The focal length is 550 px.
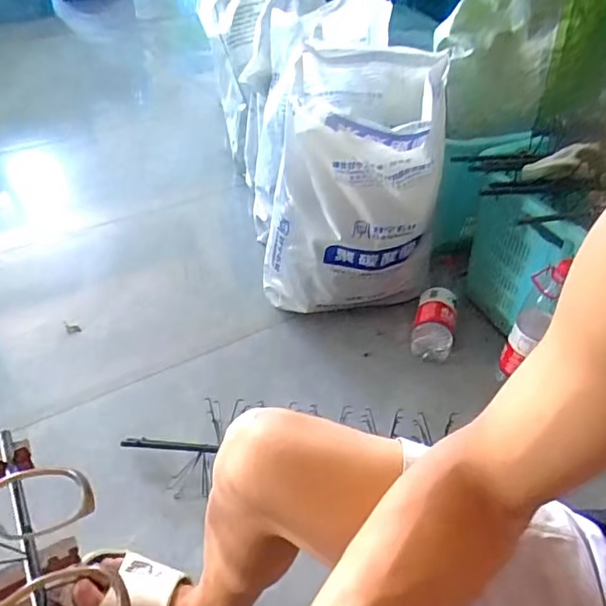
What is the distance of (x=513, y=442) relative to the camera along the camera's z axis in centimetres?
34.1

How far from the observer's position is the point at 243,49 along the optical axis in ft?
6.701

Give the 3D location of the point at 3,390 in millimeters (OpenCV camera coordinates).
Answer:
(-574, 167, 1057)

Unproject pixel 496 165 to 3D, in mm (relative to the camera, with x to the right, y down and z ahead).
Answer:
(376, -269, 1074)

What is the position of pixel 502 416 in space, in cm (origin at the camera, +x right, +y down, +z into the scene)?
(13.3, 7.6, 36.9)

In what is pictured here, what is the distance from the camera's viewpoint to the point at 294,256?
3.644 feet

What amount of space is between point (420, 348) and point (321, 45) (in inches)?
25.51

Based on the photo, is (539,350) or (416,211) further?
(416,211)

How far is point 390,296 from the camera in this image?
1.214 meters

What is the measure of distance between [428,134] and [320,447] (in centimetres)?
62.6

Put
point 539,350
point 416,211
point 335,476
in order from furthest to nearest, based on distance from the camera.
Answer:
1. point 416,211
2. point 335,476
3. point 539,350

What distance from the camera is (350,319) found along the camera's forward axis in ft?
3.942

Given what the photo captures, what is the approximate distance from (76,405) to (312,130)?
2.220 feet

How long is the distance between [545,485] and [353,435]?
0.171 metres

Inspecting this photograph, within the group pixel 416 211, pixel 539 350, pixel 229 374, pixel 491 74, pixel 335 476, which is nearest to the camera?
pixel 539 350

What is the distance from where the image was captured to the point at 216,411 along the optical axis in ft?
3.218

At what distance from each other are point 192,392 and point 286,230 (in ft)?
1.211

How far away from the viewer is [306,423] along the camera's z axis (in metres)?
0.464

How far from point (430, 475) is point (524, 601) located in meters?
0.135

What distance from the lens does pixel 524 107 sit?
1311 mm

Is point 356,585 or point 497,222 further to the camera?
point 497,222

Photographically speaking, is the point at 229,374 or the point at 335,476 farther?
the point at 229,374

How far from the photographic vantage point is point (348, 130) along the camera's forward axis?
86.2 centimetres
